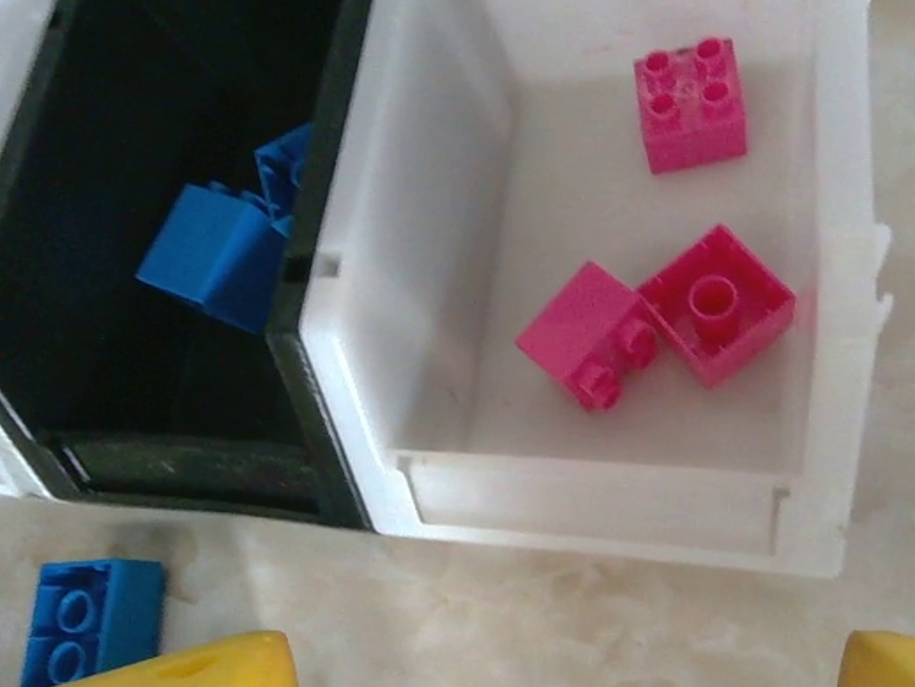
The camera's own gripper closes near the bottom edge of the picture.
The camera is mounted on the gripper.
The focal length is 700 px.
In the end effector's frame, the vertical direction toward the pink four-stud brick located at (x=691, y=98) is up.
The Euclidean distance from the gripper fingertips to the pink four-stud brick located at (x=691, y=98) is 18.4 centimeters.
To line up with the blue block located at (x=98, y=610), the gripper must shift left.
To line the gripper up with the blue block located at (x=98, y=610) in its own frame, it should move 15.1 centimeters left and 8.5 centimeters down.
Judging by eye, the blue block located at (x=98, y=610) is 22.3 centimeters from the camera.
